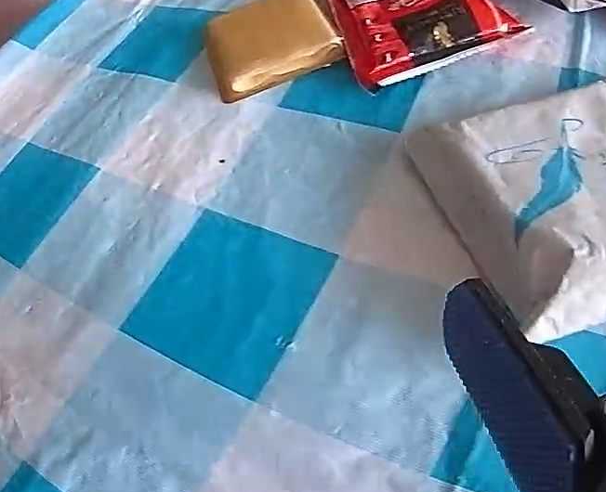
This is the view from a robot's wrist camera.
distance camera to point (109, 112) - 25cm
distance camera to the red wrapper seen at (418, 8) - 23cm
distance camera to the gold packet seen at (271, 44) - 25cm
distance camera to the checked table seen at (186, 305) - 19cm
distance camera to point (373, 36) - 23cm
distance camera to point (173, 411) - 17cm
